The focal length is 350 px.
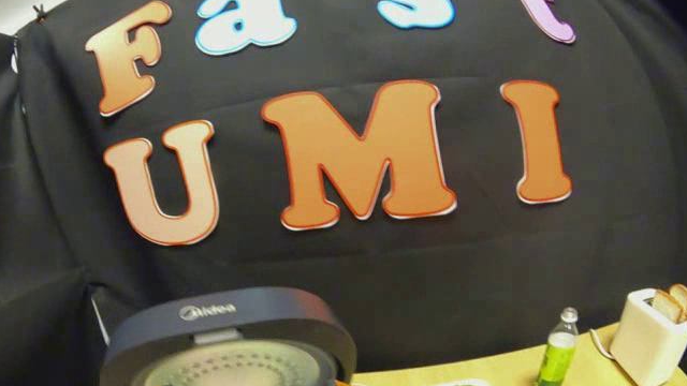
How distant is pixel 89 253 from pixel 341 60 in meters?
0.903

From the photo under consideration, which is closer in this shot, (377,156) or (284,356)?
(284,356)

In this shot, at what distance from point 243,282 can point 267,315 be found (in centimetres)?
57.3

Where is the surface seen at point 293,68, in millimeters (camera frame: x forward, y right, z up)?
(676, -86, 299)

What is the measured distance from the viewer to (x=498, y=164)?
2.105 feet

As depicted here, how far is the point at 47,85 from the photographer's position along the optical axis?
28.30 inches

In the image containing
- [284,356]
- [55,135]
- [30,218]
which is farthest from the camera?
[55,135]

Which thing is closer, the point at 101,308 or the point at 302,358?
the point at 302,358

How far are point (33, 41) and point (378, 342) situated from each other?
1.452 m

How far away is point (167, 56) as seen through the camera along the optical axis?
2.329 ft

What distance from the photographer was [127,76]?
71.9 cm

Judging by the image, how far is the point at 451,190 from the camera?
2.155ft

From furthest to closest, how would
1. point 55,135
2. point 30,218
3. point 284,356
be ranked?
point 55,135 → point 30,218 → point 284,356

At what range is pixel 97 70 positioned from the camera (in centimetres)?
72.2

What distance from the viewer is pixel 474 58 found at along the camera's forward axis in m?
0.631

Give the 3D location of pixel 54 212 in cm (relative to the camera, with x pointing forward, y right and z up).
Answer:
(73.6, -82.8, -3.4)

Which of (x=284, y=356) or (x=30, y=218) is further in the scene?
(x=30, y=218)

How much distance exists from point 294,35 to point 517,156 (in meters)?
0.529

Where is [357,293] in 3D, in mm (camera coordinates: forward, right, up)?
(690, 37, -233)

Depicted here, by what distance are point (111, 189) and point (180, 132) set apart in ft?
1.030

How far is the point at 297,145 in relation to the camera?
0.677 m

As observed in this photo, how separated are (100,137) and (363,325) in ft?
2.827

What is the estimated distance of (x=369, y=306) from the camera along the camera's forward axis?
27.08 inches
